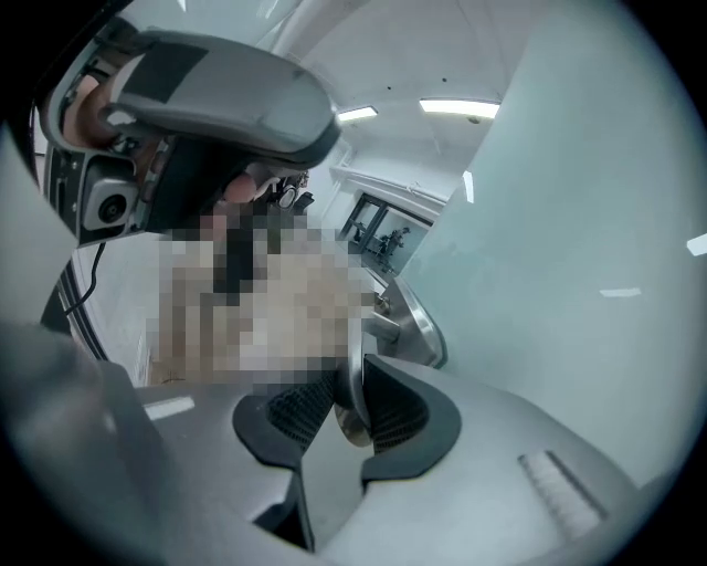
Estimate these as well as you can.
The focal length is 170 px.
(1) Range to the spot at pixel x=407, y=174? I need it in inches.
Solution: 117in.
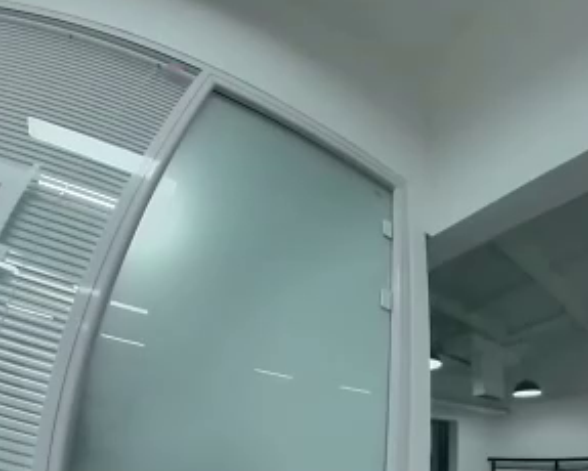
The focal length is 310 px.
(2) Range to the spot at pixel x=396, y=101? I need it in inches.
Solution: 70in.
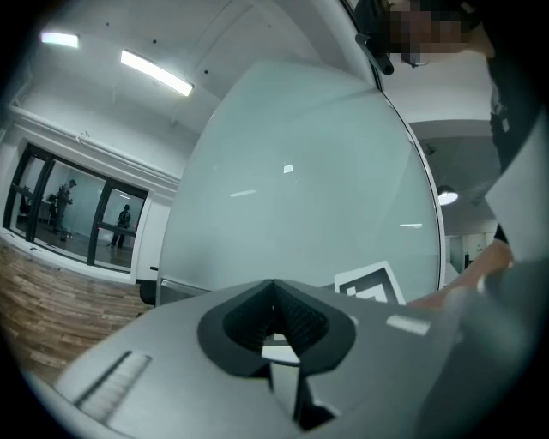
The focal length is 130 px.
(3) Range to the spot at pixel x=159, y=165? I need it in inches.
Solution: 73in.
